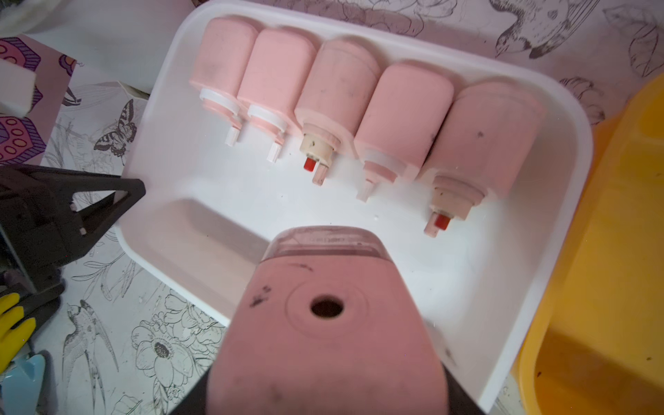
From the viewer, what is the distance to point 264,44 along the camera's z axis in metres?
0.198

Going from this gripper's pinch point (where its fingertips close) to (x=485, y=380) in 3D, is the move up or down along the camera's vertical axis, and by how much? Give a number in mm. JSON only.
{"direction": "down", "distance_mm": 54}

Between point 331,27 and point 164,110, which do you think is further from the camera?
point 164,110

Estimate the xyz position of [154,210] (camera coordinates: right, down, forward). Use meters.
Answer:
(-0.184, 0.007, 0.250)

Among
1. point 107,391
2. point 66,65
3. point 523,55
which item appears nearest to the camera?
point 523,55

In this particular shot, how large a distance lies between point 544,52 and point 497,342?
246 millimetres

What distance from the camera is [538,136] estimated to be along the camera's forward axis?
0.175m

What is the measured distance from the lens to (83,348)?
321 mm

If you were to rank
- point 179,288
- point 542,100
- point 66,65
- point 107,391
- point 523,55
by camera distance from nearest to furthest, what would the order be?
point 542,100
point 179,288
point 523,55
point 107,391
point 66,65

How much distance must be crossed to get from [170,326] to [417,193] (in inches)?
12.98

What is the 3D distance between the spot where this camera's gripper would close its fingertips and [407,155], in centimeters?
12.5

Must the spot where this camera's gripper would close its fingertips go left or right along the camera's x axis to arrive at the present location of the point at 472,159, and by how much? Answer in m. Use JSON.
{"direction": "right", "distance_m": 0.096}

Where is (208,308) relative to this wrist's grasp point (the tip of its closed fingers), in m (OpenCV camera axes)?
(-0.100, 0.031, 0.100)

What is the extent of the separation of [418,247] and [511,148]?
0.368ft

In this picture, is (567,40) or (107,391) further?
(107,391)

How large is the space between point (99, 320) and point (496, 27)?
580 mm

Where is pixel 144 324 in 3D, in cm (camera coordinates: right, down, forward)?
(-23.5, 14.6, 30.1)

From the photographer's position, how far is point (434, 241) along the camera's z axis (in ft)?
0.745

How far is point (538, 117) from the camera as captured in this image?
0.150 metres

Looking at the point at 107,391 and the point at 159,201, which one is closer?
the point at 159,201

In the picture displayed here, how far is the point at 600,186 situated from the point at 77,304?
572mm

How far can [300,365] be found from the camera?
0.173ft

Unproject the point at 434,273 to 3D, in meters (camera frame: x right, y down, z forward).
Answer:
(0.104, 0.062, 0.225)

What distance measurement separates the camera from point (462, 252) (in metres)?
0.220

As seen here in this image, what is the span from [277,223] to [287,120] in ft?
0.362

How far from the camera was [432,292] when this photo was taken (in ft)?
0.735

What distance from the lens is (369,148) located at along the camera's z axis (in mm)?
178
